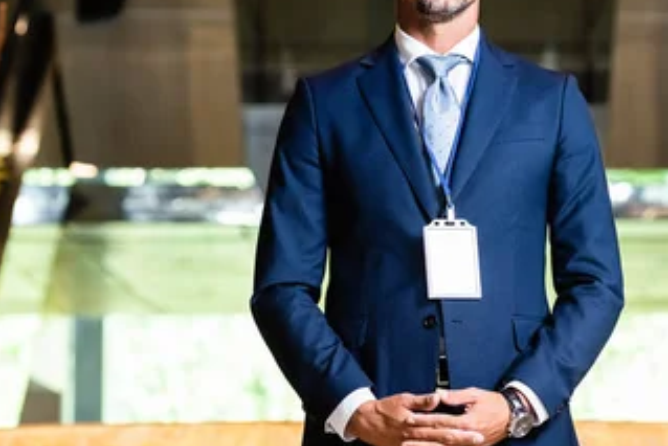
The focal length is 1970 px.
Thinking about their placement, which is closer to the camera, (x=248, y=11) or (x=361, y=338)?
(x=361, y=338)

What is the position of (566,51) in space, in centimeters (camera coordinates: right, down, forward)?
(146, -108, 1235)

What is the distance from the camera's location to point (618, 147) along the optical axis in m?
12.2

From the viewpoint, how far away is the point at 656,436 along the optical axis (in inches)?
140

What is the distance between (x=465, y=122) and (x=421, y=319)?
10.2 inches

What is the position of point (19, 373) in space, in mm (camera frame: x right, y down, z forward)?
(-1557, 747, 9897)

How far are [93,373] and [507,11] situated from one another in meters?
3.53

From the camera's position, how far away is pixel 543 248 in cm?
247

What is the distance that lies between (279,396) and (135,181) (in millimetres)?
1755

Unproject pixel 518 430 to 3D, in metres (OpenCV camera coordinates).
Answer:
(0.21, 0.24, 2.29)

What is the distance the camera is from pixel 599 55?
12.4m

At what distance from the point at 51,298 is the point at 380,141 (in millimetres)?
8617

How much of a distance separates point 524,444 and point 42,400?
8109 millimetres

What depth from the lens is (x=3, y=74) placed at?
35.5ft

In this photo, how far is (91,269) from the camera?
453 inches

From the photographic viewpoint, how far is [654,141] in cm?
1217

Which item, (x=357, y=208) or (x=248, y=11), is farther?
(x=248, y=11)

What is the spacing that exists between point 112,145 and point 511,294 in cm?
977

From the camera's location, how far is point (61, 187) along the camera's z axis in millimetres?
11475

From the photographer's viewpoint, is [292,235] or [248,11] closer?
[292,235]

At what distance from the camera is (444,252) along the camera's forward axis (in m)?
2.33
